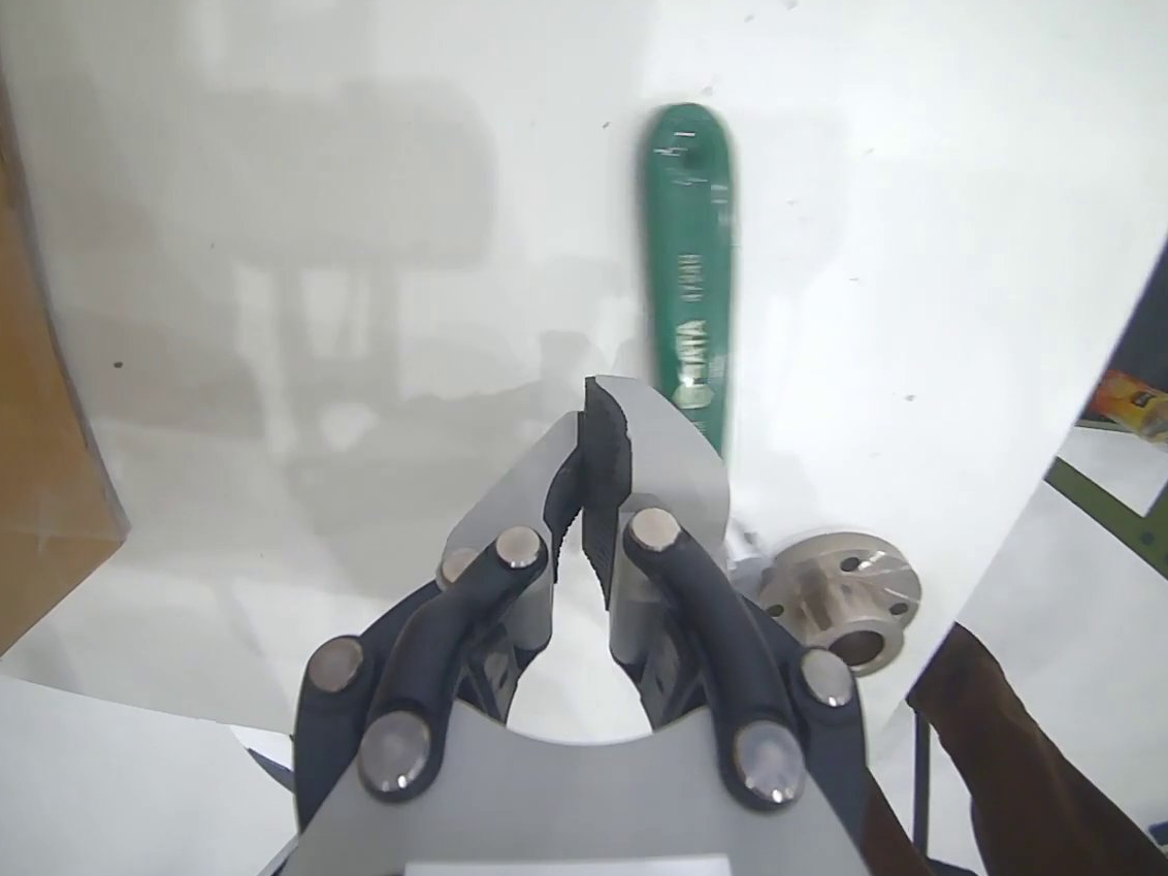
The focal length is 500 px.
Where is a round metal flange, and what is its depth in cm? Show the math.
Pixel: (844, 597)
Edges: (778, 553), (904, 628)
Size in the image = √((904 - 778)² + (628 - 553)²) = 147 px
True size ≈ 4.7 cm
Depth = focal length × true size / size in the image = 500 × 4.7 / 147 = 16.0 cm
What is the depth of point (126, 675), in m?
0.217
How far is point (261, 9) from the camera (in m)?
0.103
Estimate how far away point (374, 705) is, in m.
0.063
